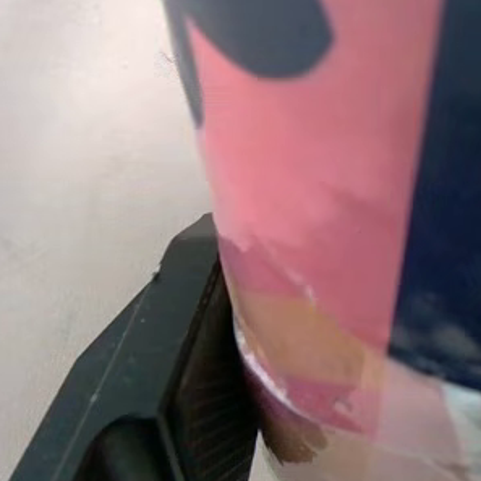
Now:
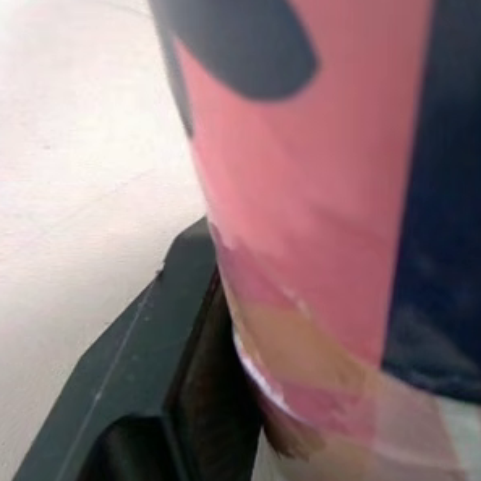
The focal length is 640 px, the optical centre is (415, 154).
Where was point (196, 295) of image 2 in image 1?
on the gripper
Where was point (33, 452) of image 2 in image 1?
on the gripper
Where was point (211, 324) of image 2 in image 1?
on the gripper
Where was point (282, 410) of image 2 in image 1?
on the gripper
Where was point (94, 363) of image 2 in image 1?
on the gripper
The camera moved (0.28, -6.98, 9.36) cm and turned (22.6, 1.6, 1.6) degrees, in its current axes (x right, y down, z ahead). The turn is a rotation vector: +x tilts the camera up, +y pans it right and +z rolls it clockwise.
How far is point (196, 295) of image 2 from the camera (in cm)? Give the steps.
Same point in image 1: it moves with the camera, so can't triangulate
Depth ≈ 6.7 cm
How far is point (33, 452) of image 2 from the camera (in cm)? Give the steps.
Same point in image 1: it moves with the camera, so can't triangulate
Depth ≈ 5.7 cm
